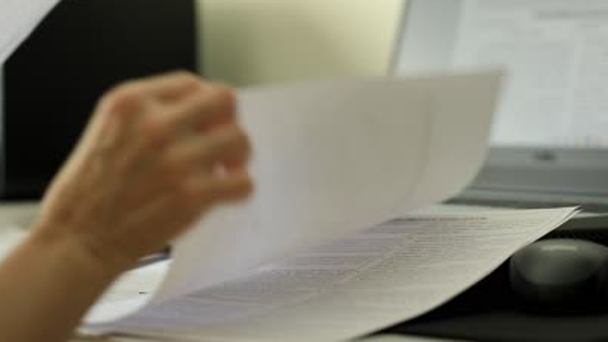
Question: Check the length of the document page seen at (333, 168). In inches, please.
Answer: It measures roughly 12.2 inches.

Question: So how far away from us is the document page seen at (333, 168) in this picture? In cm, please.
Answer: Its depth is about 105.2 centimeters.

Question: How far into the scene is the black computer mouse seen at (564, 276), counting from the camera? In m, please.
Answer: The camera is 1.115 meters from the black computer mouse seen at (564, 276).

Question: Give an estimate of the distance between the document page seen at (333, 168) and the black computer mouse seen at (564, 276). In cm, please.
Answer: The distance is about 18.6 centimeters.

